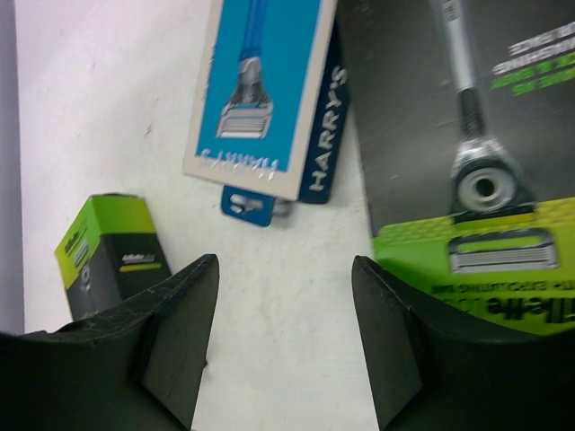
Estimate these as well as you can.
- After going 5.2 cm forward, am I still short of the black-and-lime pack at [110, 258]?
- yes
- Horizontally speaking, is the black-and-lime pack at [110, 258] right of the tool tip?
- no
